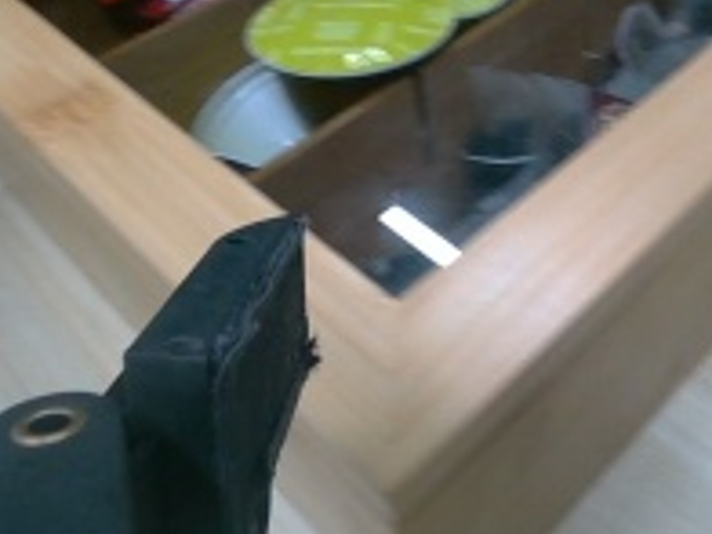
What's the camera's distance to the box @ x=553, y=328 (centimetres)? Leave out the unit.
12.5
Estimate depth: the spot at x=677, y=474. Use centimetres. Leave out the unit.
19.3
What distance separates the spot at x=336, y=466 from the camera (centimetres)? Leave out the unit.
12.5
